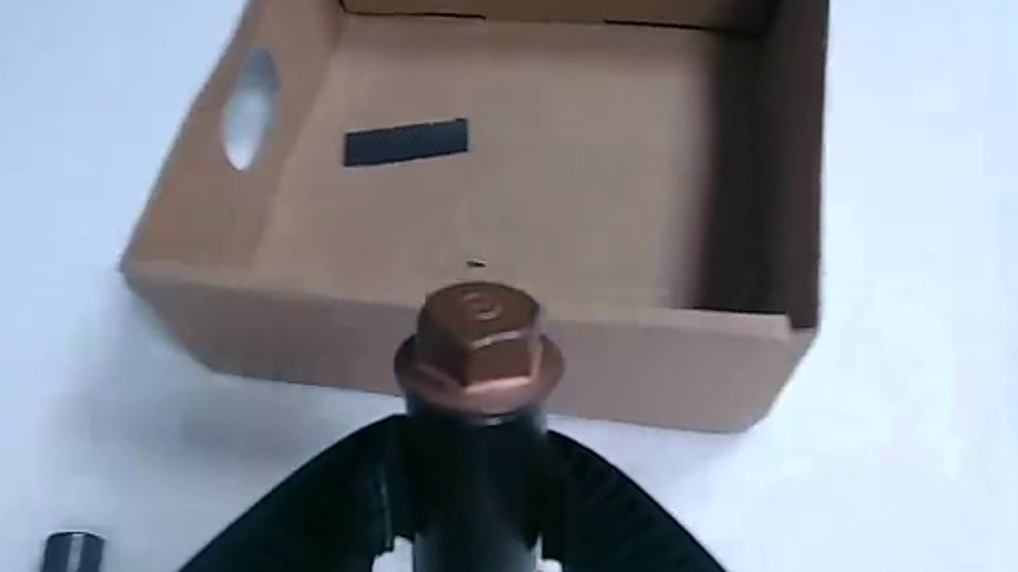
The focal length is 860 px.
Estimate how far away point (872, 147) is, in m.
0.325
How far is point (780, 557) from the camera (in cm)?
25.2
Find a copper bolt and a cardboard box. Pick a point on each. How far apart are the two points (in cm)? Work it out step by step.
Copper bolt: pixel (479, 355), depth ~ 11.1 cm
Cardboard box: pixel (620, 29), depth ~ 36.8 cm
Difference across the image ~ 14.1 cm
Depth difference = 36.8 - 11.1 = 25.7 cm
Straight-line distance = sqrt(difference across the image**2 + depth difference**2) = sqrt(14.1**2 + 25.7**2) = 29.3 cm
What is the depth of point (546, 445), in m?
0.127
